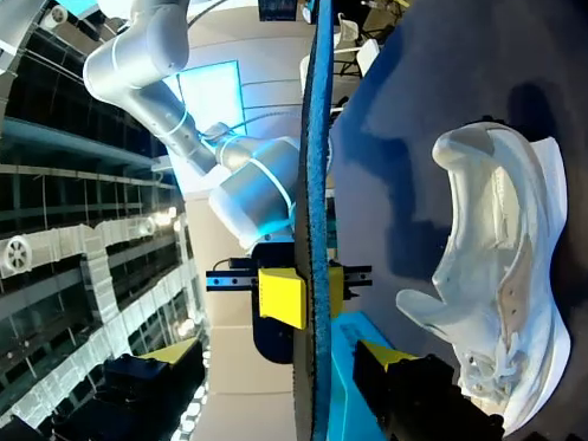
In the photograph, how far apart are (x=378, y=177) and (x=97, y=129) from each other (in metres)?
5.517

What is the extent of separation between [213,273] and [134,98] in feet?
1.296

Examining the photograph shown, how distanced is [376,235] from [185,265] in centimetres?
695.2

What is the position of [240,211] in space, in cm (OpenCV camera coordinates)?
(-7.5, -1.4, 35.0)

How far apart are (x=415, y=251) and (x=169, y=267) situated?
276.59 inches

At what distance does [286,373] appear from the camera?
2202 mm

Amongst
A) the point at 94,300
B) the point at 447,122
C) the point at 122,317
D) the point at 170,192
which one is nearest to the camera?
the point at 447,122

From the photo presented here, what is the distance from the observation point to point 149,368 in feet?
0.202

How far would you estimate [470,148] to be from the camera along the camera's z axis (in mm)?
133

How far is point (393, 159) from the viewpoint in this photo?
469 mm

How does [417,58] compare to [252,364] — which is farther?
[252,364]

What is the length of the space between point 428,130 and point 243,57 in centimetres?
222.2

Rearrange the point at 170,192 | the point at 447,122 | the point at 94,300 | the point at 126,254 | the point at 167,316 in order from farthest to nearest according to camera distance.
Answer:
1. the point at 170,192
2. the point at 167,316
3. the point at 126,254
4. the point at 94,300
5. the point at 447,122

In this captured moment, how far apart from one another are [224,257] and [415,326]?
222.2cm

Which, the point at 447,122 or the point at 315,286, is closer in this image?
the point at 315,286

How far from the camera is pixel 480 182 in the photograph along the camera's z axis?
6.11 inches

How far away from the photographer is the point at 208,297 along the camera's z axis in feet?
8.212

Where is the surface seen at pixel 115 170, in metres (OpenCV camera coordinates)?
(-4.053, -1.272, 4.617)

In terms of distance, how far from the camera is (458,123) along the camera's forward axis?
258mm

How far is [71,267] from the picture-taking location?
128.46 inches

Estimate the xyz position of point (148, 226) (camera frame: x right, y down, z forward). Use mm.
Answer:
(-3665, 71, 5575)

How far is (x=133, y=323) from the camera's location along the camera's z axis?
4.356 metres
